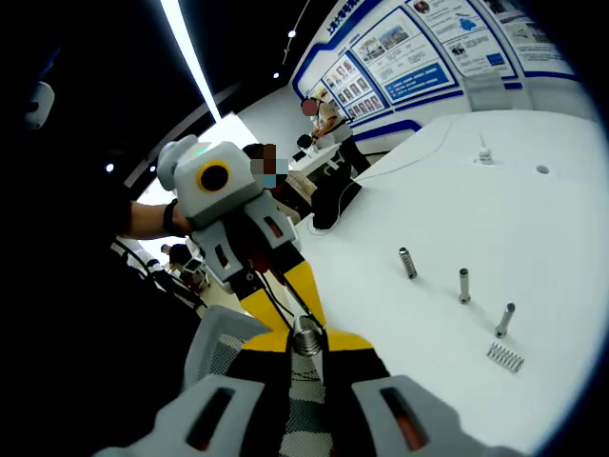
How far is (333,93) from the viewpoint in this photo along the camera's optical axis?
2984 mm

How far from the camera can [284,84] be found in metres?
3.873

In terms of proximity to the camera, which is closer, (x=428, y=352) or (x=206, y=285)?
(x=428, y=352)

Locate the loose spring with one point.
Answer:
(504, 357)

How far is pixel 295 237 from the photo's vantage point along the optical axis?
16.1 centimetres

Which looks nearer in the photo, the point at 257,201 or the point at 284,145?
the point at 257,201

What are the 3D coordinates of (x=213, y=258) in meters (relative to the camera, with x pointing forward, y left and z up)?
(0.151, 0.078, -0.019)

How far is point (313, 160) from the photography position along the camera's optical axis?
2056 mm

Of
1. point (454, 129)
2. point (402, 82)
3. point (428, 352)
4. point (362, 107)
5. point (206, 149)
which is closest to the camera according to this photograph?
point (206, 149)

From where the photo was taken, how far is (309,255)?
1.753 feet

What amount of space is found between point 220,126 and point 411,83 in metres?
3.886

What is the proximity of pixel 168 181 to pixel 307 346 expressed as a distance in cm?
16.7

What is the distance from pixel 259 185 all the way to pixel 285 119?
4.809 m

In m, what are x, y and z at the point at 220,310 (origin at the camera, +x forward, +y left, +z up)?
(0.278, 0.139, -0.118)

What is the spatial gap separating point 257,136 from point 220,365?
183.22 inches

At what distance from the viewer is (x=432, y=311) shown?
0.215m

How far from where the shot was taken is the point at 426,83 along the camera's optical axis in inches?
58.13

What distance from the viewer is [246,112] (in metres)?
3.843
